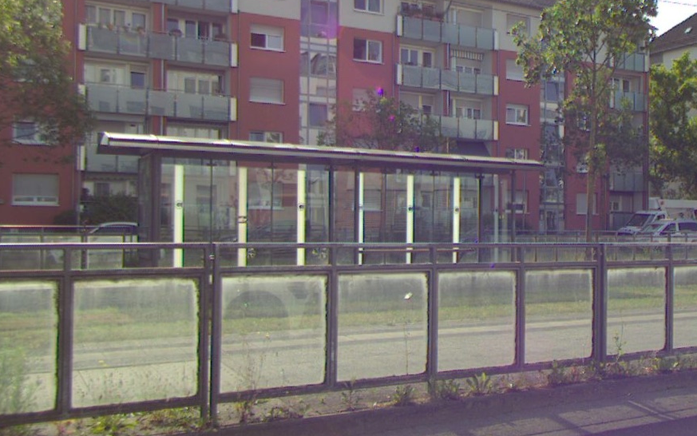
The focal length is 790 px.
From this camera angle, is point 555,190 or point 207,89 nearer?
point 207,89

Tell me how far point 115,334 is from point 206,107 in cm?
3134

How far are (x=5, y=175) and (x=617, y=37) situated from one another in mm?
27510

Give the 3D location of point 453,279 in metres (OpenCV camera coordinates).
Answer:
(2.14, 1.19, 15.79)

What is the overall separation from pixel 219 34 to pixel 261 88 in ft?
10.6

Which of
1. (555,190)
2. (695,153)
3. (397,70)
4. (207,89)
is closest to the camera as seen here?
(207,89)

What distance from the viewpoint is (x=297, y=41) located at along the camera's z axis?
42311mm

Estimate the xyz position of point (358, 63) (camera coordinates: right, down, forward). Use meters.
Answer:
(0.61, -8.16, 43.38)

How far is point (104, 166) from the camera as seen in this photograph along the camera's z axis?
39005mm

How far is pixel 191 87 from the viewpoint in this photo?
134 ft

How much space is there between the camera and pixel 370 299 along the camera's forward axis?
12.9m

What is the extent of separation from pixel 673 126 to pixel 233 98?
2977cm

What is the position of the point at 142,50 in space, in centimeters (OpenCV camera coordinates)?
(-971, -770, 3923)

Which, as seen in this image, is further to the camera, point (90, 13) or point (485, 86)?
point (485, 86)

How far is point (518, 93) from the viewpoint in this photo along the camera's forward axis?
47750 mm

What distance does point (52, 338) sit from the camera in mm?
9141

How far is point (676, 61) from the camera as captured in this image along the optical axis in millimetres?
53339

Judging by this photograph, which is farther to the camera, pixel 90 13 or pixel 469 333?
pixel 90 13

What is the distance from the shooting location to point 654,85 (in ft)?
172

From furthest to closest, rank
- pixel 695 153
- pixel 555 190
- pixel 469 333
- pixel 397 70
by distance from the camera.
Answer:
1. pixel 695 153
2. pixel 555 190
3. pixel 397 70
4. pixel 469 333

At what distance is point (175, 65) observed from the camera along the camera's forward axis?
4067 centimetres

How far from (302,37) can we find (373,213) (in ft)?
32.3

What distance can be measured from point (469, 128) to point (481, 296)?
33383 millimetres
